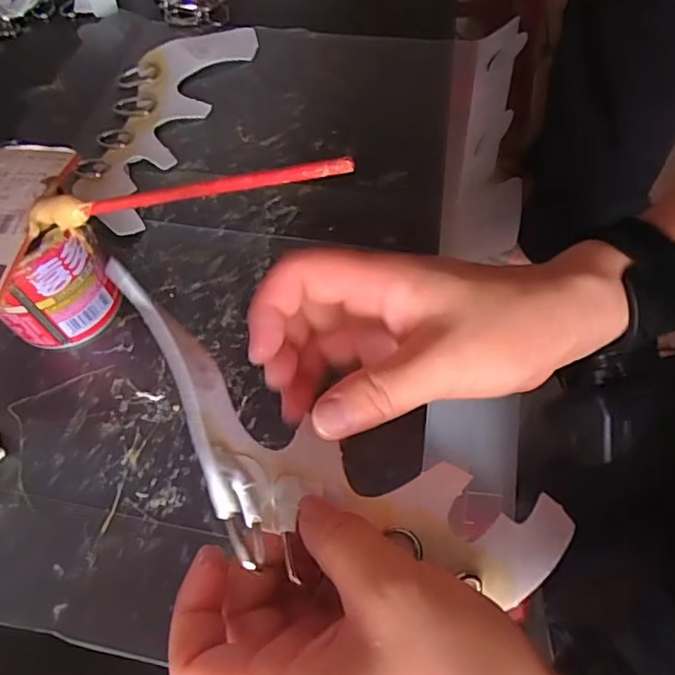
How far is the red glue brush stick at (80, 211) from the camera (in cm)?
24.3
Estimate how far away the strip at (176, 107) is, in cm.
40.6
